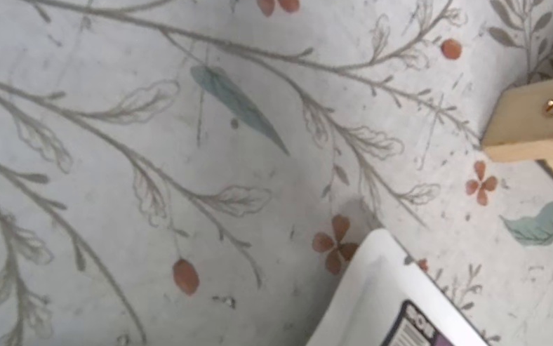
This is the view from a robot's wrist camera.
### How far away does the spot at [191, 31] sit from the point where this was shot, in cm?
about 11.0 cm

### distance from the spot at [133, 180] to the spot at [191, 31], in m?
about 0.034 m

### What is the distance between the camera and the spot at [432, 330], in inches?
about 5.1 in

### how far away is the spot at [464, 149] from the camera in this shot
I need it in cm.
about 14.7 cm

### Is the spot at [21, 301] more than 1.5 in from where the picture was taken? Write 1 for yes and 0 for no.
1

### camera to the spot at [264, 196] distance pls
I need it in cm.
about 11.6 cm

